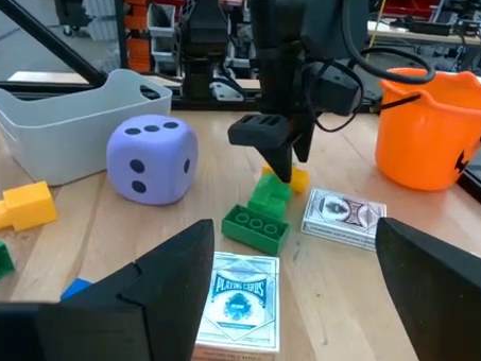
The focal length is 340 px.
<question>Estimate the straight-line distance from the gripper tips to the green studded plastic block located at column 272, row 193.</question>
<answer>28 centimetres.</answer>
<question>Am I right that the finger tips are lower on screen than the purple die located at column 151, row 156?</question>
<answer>Yes.</answer>
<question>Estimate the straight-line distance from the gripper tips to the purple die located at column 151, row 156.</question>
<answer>28 centimetres.</answer>
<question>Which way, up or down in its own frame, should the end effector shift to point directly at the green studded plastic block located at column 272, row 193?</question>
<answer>Down.</answer>
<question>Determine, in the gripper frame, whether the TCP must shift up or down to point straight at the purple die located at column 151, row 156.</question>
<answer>Down.</answer>
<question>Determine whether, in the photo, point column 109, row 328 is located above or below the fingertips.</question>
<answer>Below.</answer>
